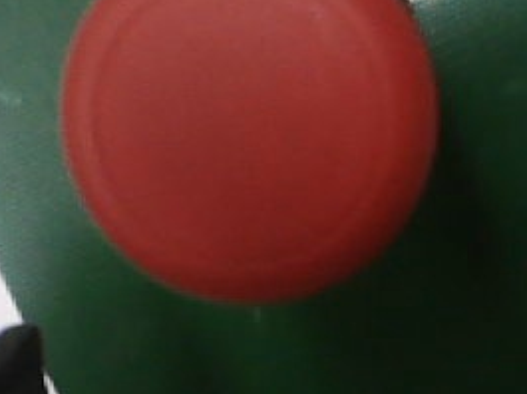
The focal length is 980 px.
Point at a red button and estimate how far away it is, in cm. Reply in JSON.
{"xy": [249, 102], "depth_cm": 9.7}
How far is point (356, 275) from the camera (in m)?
0.170
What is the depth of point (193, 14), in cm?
9.7
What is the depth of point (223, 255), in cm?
9.8
